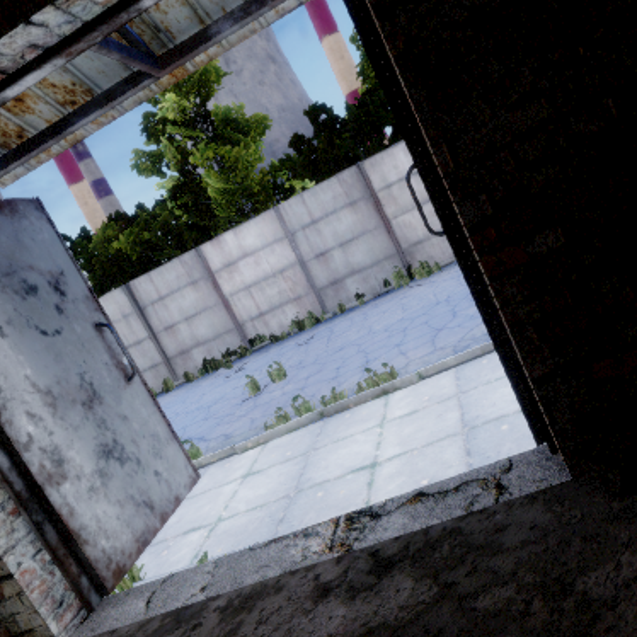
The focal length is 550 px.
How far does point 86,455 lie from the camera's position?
3.08 metres

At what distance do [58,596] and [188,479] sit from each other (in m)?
1.22

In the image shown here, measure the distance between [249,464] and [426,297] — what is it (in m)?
6.79

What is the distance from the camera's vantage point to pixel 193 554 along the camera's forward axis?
5.70 meters

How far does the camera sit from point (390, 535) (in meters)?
2.10

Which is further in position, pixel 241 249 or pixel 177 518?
pixel 241 249

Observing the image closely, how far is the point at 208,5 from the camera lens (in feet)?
11.1

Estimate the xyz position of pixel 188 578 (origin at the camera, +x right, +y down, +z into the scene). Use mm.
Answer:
(-613, 1242, 2584)

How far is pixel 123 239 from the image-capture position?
66.8ft

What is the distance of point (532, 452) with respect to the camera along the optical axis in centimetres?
218

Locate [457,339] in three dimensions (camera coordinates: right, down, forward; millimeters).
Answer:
(2197, 356, 8425)

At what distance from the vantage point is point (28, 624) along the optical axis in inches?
101

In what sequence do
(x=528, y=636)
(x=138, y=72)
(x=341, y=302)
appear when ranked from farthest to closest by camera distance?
(x=341, y=302), (x=138, y=72), (x=528, y=636)

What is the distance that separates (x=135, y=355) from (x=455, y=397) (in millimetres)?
14898

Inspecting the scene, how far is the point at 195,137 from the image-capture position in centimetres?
2028

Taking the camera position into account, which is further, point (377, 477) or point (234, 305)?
point (234, 305)

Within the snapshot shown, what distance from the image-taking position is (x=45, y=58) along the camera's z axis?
211 cm

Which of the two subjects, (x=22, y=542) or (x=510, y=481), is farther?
(x=22, y=542)

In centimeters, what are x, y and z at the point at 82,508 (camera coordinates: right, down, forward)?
(-123, 101, 291)

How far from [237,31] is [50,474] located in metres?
2.84

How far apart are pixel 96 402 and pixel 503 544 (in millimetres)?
2515

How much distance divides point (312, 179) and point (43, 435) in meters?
17.2

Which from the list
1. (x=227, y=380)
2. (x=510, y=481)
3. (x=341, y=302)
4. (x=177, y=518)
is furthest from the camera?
(x=341, y=302)
